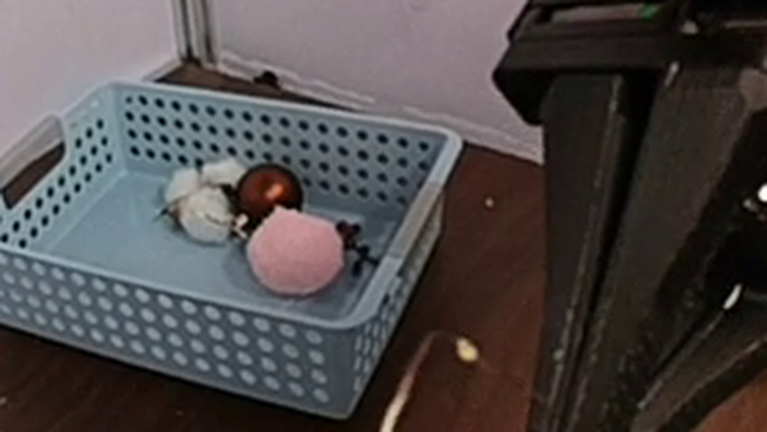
When the light-blue basket located at (149,315) is moved to the brown ball, does it go right or left in the photo?
right
is the pink pompom left or right of the light-blue basket located at (149,315) in this picture?
right
Hey, quick question: would the pink pompom be too wide for the gripper if the fingers open to 10 cm?
No
